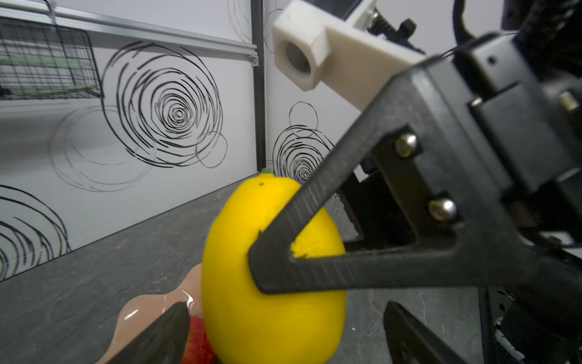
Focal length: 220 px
In the comparison between the point at (173, 357) and the point at (161, 247), the closer to the camera is the point at (173, 357).
The lemon at (274, 326) is at a depth of 7.6 cm.
Relative to the camera, the point at (485, 205) sits at a depth of 6.1 cm.
